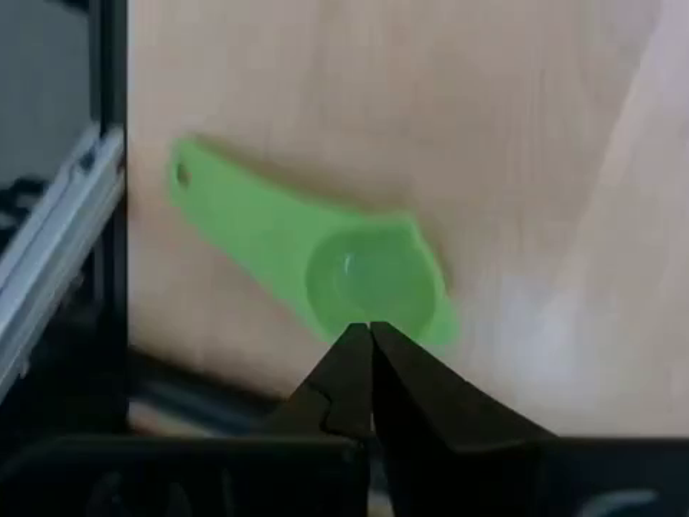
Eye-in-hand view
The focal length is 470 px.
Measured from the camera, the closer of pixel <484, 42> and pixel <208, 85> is pixel <484, 42>.
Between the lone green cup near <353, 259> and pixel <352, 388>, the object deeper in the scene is the lone green cup near <353, 259>.
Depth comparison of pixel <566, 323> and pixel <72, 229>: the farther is pixel <72, 229>.
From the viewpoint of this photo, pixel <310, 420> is 6.1 cm away.
